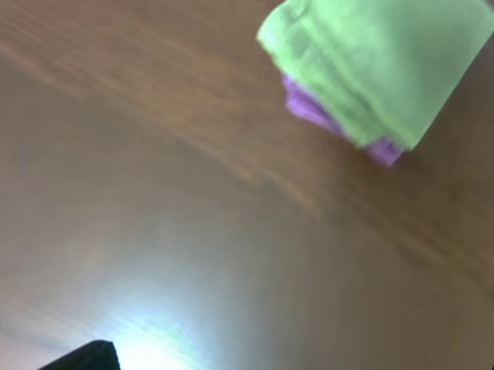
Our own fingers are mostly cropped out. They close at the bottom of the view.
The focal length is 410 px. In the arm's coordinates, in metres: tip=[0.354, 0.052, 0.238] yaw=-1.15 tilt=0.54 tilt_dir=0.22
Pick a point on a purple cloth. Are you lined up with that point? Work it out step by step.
Purple cloth: pixel (305, 108)
Where the gripper would land: (266, 281)
Error right in the image ≈ 0.029 m
Error up in the image ≈ 0.141 m
Image right, in the arm's axes = (cos(yaw), sin(yaw)) = (cos(-1.15), sin(-1.15)) = (0.408, -0.913)
Image up, in the arm's axes = (-sin(yaw), cos(yaw)) = (0.913, 0.408)
Move = error right × image right + error up × image up = 0.029 × (0.408, -0.913) + 0.141 × (0.913, 0.408) = (0.141, 0.031) m
Goal = tip + move = (0.354, 0.052) + (0.141, 0.031) = (0.495, 0.083) m
Distance to move = √(0.141² + 0.031²) = 0.144 m
Lined up (within 0.02 m)? 0.144 ≥ 0.02, so no
